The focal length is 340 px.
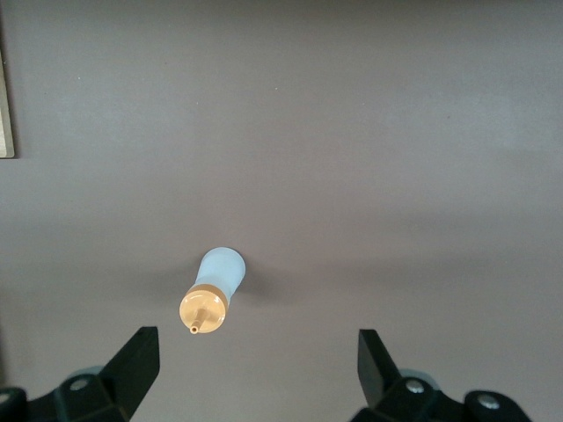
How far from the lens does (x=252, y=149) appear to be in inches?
20.05

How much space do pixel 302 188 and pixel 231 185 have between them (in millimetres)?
107

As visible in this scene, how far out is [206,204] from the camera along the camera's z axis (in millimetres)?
522

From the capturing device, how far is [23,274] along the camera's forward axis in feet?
1.769

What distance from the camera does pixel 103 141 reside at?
0.507 m

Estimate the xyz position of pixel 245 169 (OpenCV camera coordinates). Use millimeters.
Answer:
(-57, -65, 514)

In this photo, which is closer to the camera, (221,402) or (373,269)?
(373,269)

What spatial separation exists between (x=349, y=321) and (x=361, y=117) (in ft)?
1.059

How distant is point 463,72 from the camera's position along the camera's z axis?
0.494m

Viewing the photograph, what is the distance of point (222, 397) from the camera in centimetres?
57.6

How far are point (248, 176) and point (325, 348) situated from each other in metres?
0.309

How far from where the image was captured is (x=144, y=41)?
0.484 metres

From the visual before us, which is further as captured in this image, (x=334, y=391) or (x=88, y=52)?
(x=334, y=391)

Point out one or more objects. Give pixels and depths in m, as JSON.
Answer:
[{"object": "sauce bottle", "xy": [212, 294], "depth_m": 0.383}]

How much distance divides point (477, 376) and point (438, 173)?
1.166 feet

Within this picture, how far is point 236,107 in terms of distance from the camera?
499 mm

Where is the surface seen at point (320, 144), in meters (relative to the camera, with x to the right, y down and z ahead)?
(0.055, -0.102, 0.509)

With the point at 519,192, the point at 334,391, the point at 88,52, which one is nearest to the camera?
the point at 88,52
